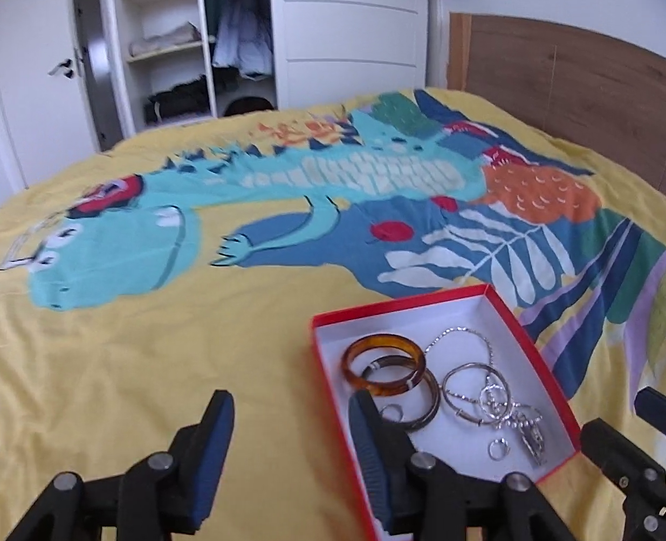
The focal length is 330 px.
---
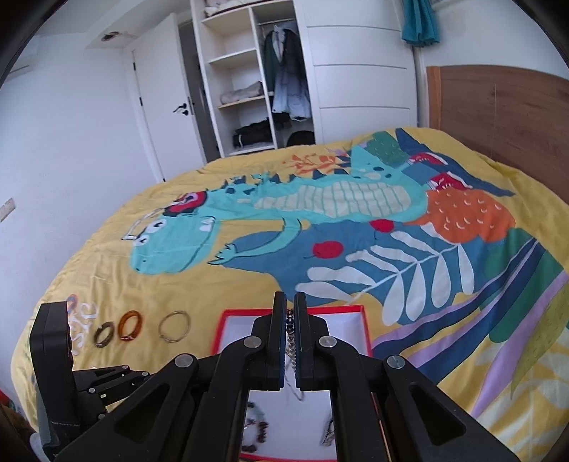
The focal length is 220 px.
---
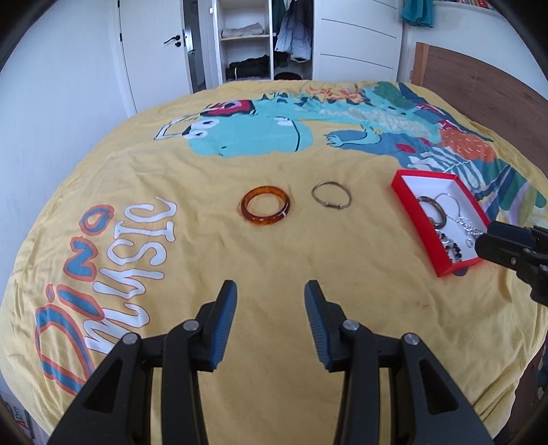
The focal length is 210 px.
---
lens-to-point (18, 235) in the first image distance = 50.7 centimeters
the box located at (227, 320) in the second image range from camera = 30.8 centimeters
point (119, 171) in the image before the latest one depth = 166.3 centimeters
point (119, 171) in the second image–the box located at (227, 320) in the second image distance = 217.7 centimeters
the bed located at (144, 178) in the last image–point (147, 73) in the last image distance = 183.0 centimeters
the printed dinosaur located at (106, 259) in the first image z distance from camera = 41.8 centimeters
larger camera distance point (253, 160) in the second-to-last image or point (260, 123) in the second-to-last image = point (260, 123) in the second-to-last image
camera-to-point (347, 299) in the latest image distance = 22.6 centimeters
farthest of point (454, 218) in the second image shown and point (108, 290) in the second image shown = point (108, 290) in the second image shown
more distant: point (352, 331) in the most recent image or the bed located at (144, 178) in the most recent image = the bed located at (144, 178) in the most recent image
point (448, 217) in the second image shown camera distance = 39.3 centimeters
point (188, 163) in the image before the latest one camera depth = 187.2 centimeters
